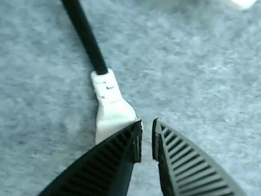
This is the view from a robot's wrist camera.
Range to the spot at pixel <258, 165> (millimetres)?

153 mm.

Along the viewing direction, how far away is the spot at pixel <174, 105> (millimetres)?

116 mm.

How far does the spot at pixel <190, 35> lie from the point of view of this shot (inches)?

3.5 in.

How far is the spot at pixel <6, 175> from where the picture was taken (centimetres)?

15.5 cm.

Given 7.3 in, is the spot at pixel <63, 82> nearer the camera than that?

Yes.

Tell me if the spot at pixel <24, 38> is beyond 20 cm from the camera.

No.

